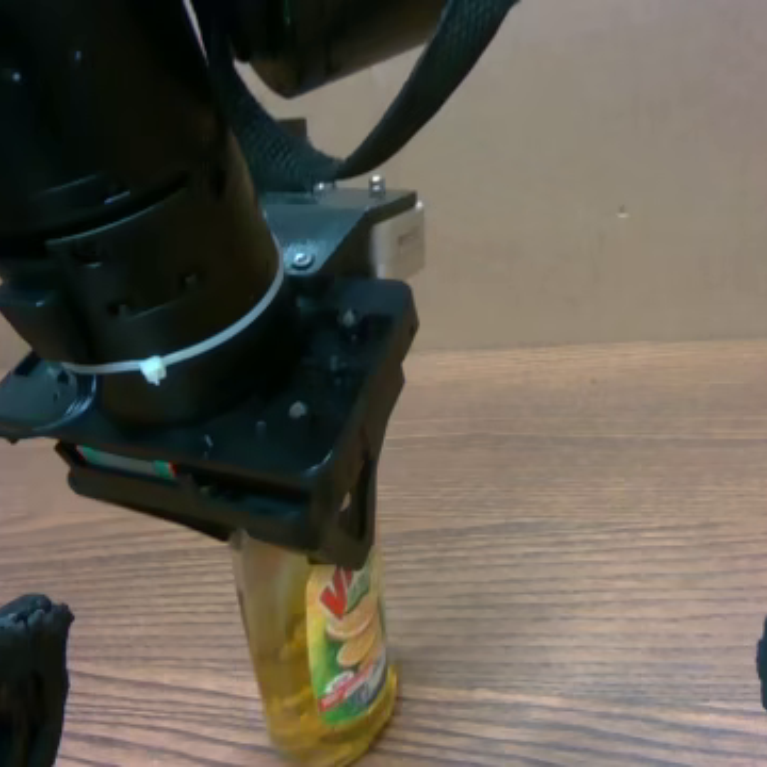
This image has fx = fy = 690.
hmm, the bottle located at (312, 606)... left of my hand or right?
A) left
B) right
A
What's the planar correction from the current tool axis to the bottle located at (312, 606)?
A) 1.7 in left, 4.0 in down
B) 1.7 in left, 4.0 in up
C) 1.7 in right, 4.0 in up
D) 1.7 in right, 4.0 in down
A
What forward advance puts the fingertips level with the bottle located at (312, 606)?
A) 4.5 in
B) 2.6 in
A
